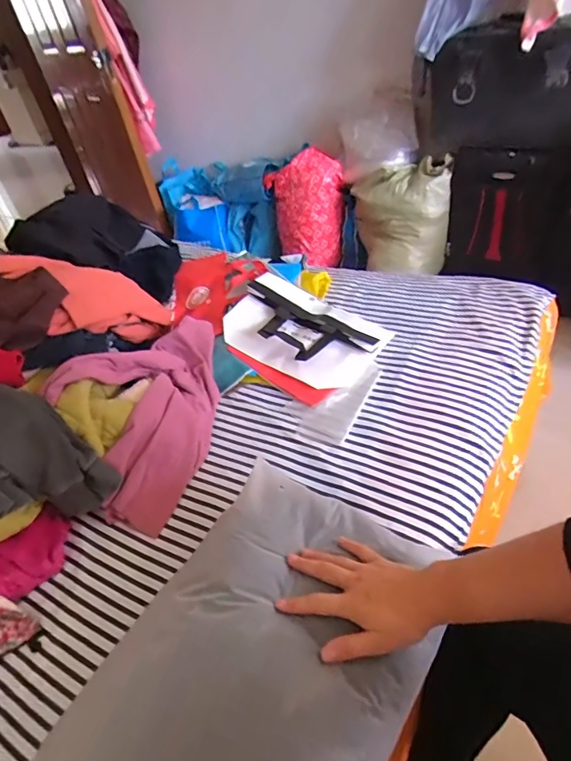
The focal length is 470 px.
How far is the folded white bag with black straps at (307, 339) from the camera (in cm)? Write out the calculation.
Edges: (233, 306), (364, 371)
True size ≈ 32.1 cm
Apparent size = √((364 - 233)² + (371 - 306)²) = 146 px
Distance from the camera = focal length × true size / apparent size = 470 × 32.1 / 146 = 103.3 cm
